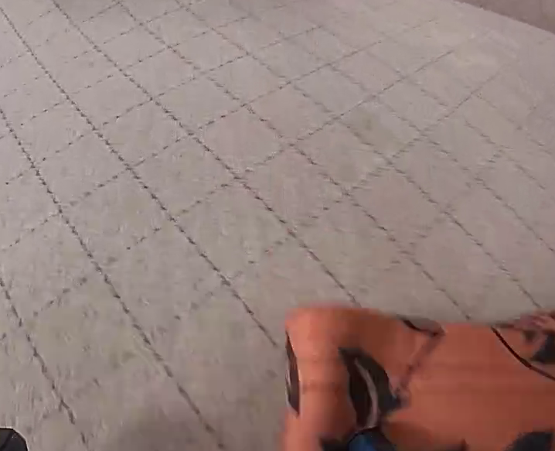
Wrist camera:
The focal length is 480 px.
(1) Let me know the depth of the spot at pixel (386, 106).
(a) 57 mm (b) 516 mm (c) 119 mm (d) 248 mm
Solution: (d) 248 mm
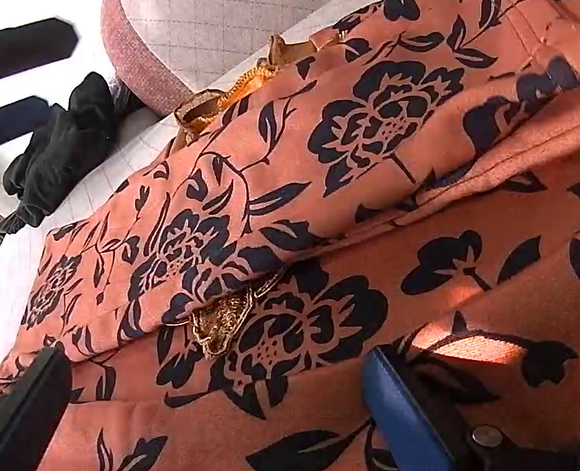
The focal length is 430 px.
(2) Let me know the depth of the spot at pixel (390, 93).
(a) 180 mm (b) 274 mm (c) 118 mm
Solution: (a) 180 mm
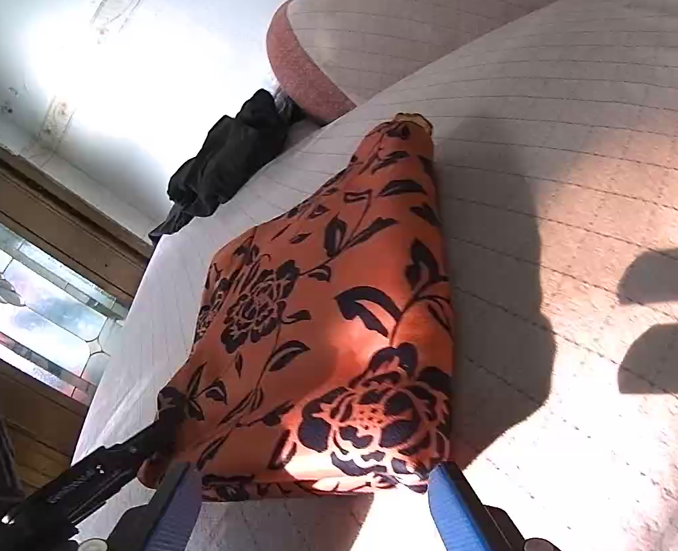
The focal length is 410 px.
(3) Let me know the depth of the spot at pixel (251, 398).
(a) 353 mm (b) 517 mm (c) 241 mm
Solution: (c) 241 mm
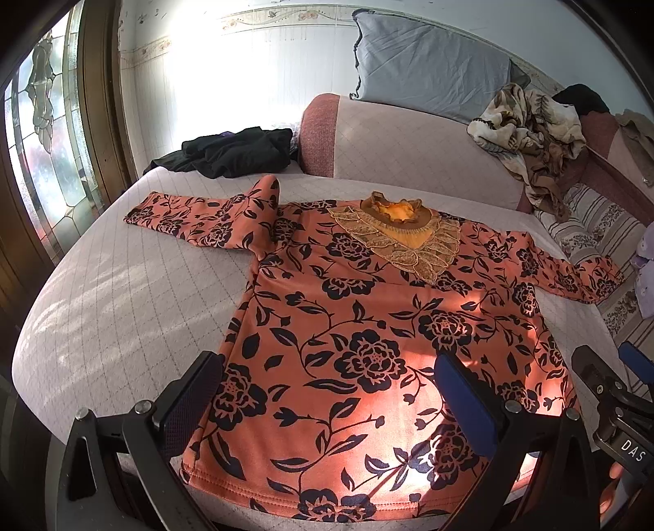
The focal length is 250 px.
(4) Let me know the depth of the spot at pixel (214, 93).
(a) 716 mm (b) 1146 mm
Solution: (a) 716 mm
